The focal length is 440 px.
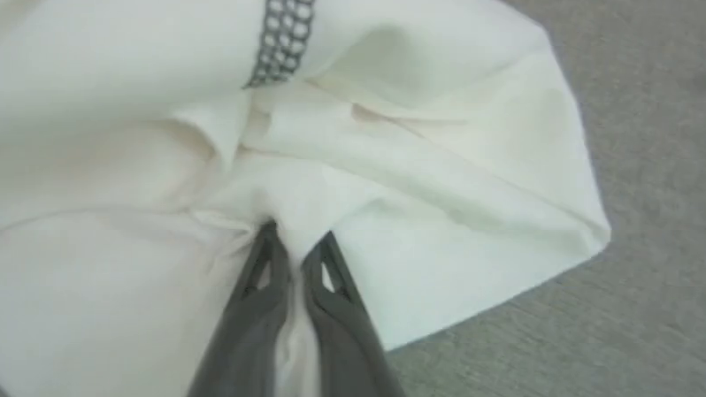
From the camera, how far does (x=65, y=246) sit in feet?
0.317

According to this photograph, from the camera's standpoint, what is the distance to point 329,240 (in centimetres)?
9.9

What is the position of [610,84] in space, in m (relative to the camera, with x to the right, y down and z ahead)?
(0.074, -0.034, 0.140)

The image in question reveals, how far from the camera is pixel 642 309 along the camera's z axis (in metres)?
0.127

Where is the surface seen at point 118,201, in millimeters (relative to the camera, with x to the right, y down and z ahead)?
(-58, 1, 101)

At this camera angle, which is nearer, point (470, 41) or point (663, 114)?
point (470, 41)

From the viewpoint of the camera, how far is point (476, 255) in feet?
0.390

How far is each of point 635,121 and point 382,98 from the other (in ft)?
0.263

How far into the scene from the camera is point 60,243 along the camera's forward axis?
0.317ft

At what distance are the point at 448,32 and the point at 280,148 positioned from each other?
4.4cm

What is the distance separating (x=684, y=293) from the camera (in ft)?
0.424

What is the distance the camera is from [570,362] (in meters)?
0.121

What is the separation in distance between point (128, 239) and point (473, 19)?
3.64 inches

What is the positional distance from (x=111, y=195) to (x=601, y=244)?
0.125 metres

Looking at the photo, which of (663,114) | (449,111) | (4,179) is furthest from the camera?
(663,114)

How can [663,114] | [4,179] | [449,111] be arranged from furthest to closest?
1. [663,114]
2. [449,111]
3. [4,179]

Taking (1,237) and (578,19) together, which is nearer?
(1,237)

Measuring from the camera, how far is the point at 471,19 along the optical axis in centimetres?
9.3

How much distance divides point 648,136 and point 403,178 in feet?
0.253

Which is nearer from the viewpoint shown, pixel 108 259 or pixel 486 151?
pixel 108 259

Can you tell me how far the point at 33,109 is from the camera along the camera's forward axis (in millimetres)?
68

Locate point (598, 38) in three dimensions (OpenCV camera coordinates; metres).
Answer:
(0.074, -0.049, 0.145)
